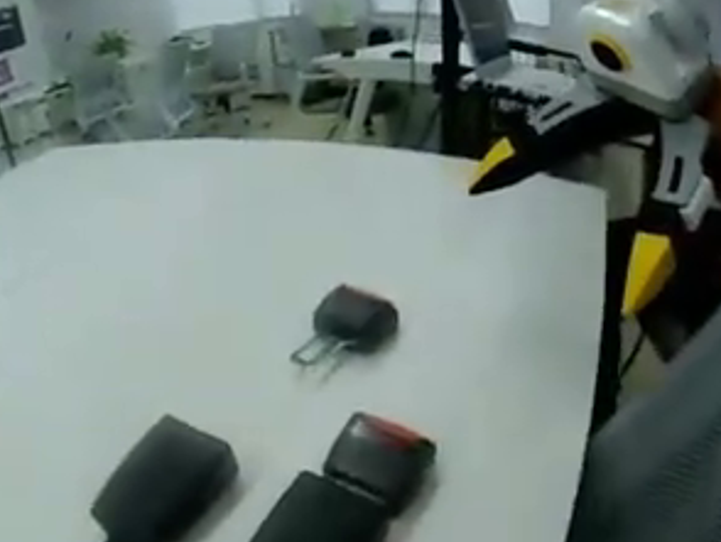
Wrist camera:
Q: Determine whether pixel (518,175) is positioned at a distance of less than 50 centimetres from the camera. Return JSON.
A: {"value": true}
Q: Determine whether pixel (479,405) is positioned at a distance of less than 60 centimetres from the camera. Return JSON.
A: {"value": true}
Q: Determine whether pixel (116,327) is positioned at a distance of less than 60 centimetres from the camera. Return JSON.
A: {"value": true}
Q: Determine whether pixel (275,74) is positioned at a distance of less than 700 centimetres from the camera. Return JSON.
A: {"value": true}
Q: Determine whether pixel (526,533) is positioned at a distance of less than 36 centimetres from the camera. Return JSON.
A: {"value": true}
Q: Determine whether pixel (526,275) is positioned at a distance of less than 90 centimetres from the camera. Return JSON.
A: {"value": true}
